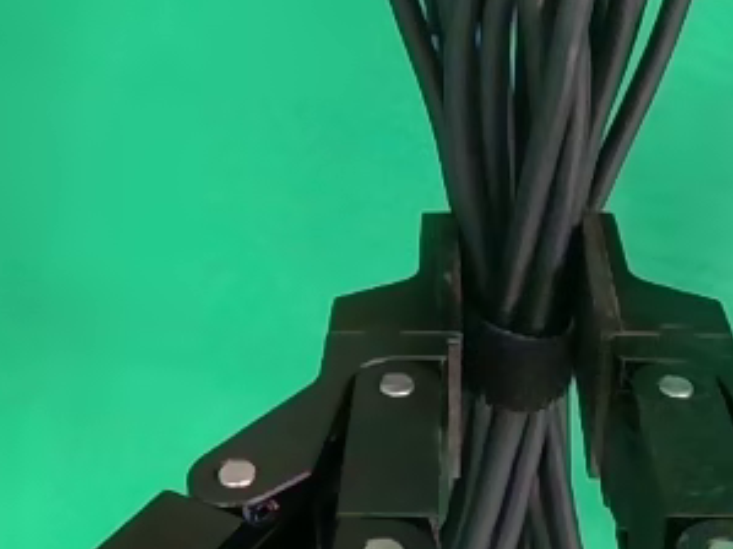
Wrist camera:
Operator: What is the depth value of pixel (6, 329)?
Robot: 30.3 cm
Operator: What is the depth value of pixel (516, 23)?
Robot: 14.1 cm
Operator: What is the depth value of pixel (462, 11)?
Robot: 14.1 cm
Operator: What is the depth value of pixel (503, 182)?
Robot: 14.8 cm
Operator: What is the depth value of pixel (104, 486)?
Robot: 30.6 cm
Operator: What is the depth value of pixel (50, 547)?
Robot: 31.4 cm
